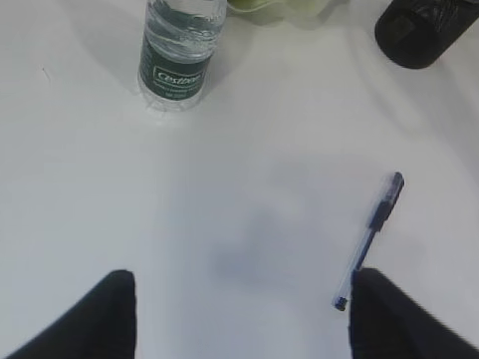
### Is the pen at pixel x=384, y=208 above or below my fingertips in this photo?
above

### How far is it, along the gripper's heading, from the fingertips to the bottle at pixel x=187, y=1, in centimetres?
25.3

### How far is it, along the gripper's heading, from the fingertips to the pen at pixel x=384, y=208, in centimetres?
31.2

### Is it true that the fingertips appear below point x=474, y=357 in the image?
no

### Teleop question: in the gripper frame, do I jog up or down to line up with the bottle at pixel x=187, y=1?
up

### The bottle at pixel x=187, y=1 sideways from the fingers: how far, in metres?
left by 0.036

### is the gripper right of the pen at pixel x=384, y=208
no

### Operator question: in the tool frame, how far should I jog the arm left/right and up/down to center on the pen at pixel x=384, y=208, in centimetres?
right by 13.4, then down by 11.9

